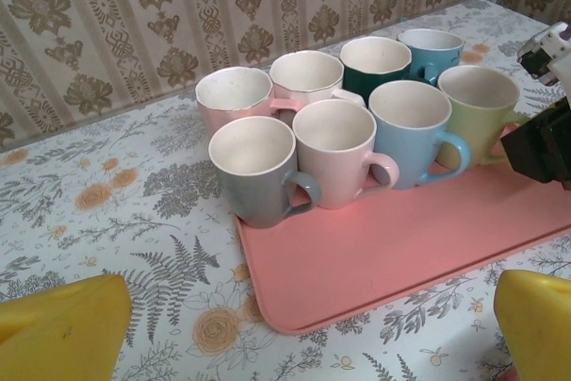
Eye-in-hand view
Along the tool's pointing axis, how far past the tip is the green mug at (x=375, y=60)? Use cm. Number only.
38.6
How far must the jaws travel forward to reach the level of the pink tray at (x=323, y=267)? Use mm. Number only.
207
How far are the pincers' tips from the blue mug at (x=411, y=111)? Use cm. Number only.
33.9
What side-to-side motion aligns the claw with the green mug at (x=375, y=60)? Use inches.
right: 3.3
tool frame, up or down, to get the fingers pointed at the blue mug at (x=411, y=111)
down
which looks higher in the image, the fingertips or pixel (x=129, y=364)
the fingertips
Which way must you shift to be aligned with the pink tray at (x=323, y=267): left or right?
right
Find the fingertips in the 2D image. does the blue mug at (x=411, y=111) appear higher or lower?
higher
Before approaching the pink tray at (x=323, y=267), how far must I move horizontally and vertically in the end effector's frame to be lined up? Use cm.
right: 1.6, down: 18.4
